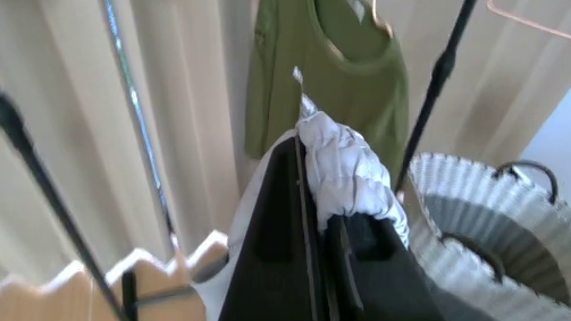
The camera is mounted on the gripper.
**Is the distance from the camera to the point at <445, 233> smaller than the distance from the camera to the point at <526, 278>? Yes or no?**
No

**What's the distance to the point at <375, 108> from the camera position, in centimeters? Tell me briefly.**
The distance from the camera to the point at <375, 108> is 46.0 centimeters.

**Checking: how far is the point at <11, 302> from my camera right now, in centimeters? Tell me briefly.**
The z-distance from the camera to the point at <11, 302> is 114.0 centimeters.

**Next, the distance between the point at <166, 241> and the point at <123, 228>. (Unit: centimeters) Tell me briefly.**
The distance separating the point at <166, 241> and the point at <123, 228> is roughly 13.7 centimeters.

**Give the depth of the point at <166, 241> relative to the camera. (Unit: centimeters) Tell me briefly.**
The z-distance from the camera to the point at <166, 241> is 115.3 centimeters.

